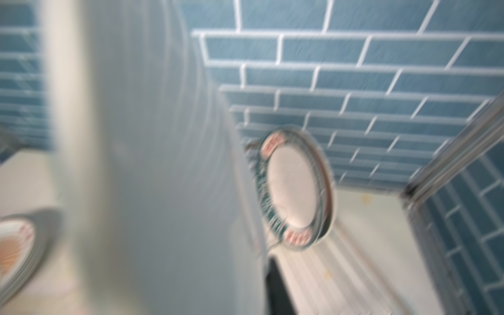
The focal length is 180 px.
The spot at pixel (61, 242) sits thirty-eight centimetres from the camera.
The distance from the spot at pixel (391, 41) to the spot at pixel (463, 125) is twenty-three centimetres.
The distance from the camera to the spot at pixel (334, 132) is thirty-eight centimetres.
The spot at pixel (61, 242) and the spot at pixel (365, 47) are sixty-seven centimetres apart.
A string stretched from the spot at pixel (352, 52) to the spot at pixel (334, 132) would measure fifteen centimetres.
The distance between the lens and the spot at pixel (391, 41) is twenty-five centimetres.
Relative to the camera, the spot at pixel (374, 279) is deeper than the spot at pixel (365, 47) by six centimetres.
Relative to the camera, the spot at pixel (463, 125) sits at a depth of thirty-three centimetres.
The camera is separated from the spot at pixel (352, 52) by twenty-seven centimetres.
